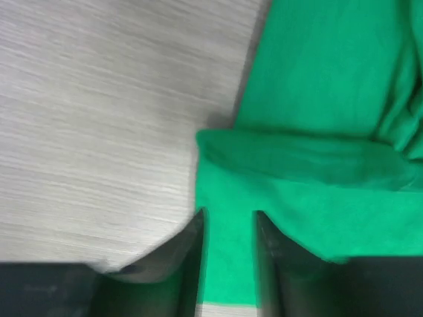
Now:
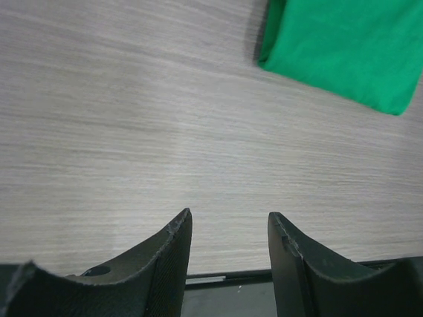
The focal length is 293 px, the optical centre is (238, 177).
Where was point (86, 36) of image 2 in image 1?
out of view
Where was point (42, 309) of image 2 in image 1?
on the gripper
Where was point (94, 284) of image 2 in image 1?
on the gripper
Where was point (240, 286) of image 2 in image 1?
out of view
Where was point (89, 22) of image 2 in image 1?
out of view
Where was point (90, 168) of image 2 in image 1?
out of view
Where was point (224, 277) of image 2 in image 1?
out of view
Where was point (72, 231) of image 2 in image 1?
out of view
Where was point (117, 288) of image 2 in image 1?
on the gripper
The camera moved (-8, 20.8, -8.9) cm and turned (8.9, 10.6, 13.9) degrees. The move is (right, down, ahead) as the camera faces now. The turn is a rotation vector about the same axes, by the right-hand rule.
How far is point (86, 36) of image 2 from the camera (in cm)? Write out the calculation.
Match in image 1: out of view, so can't triangulate
Estimated depth ≈ 22.9 cm
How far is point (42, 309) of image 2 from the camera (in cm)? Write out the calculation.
Match in image 1: it moves with the camera, so can't triangulate
Estimated depth ≈ 3.6 cm
